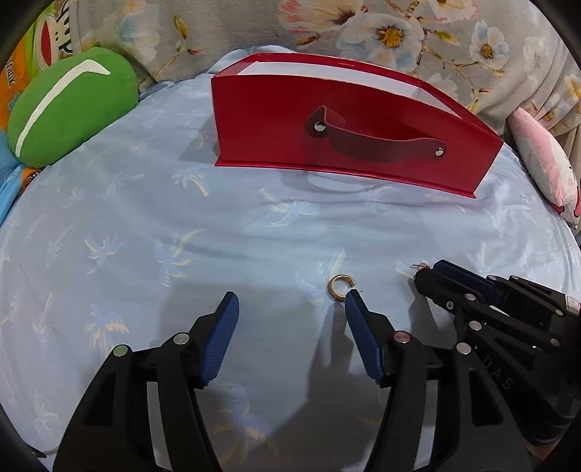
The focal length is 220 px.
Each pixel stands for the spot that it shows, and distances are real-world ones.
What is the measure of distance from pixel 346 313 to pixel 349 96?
0.164 meters

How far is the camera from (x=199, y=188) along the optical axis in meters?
0.188

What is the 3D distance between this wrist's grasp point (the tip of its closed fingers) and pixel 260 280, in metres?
0.020

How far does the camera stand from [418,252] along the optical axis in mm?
158

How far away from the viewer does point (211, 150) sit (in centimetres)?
23.1

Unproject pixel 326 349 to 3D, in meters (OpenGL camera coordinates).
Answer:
(0.020, -0.063, -0.111)

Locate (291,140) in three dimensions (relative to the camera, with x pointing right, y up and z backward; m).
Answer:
(0.000, 0.087, -0.192)

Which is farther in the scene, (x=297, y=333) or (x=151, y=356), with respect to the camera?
(x=297, y=333)

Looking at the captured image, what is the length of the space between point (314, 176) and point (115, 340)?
21.3 centimetres

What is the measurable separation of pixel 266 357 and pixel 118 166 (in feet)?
0.893

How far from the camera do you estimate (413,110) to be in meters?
0.155

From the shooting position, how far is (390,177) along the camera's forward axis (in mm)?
217

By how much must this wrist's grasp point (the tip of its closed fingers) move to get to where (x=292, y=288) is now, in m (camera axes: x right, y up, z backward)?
(0.001, 0.002, -0.004)

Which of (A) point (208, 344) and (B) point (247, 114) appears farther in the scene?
(B) point (247, 114)

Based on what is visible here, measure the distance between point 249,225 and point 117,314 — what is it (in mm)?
117

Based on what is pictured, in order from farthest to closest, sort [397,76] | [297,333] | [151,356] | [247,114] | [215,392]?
[397,76], [247,114], [297,333], [215,392], [151,356]

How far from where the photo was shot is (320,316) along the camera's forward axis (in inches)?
4.88

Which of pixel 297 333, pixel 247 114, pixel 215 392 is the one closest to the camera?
pixel 215 392

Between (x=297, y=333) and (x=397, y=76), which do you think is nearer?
(x=297, y=333)

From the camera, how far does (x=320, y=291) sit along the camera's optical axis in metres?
0.134

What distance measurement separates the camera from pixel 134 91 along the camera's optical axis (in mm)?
339

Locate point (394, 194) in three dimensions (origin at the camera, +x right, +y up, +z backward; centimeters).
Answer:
(10.3, 4.1, -20.2)

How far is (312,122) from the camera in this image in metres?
0.176

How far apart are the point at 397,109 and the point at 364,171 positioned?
2.98 inches

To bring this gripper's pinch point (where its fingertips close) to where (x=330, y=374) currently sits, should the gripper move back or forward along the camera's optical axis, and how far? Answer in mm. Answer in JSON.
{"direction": "back", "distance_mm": 28}

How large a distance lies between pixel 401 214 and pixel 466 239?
0.080 metres

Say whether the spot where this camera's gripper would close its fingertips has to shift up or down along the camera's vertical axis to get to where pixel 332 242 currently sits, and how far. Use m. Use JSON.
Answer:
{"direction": "up", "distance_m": 0.030}
